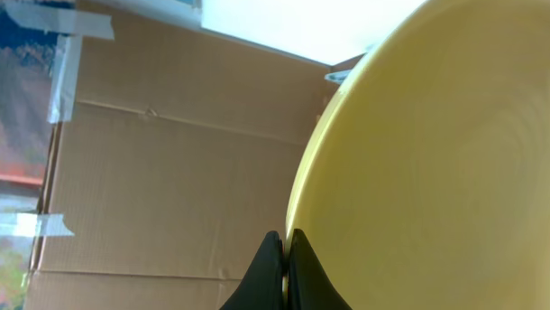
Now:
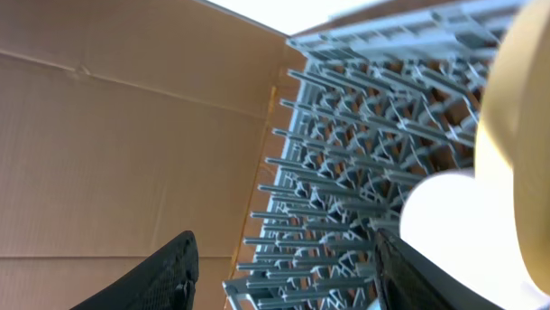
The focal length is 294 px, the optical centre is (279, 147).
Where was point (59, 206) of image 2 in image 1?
[132, 230]
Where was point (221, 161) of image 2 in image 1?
[270, 188]
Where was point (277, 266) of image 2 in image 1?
hidden
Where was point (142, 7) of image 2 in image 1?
[198, 55]
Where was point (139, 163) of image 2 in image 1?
[197, 191]
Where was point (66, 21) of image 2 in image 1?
[139, 73]
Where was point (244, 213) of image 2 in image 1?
hidden
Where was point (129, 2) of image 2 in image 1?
[188, 51]
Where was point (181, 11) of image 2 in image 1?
[232, 54]
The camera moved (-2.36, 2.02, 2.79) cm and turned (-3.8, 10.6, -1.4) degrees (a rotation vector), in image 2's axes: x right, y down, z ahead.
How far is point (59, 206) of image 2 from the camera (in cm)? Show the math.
In image 1: (132, 230)
Lens distortion: small
Without the rotation = (132, 230) rotated by (3.8, -10.6, 1.4) degrees = (58, 213)
Shift in y = 213 - 206 = 7 px, too small to triangulate
Depth: about 59.3 cm
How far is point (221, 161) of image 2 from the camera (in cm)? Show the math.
In image 1: (270, 188)
Lens distortion: small
Without the rotation = (270, 188) rotated by (3.8, -10.6, 1.4) degrees = (214, 168)
Shift in x = 214 - 221 = -7 px, too small to triangulate
Depth: about 72.8 cm
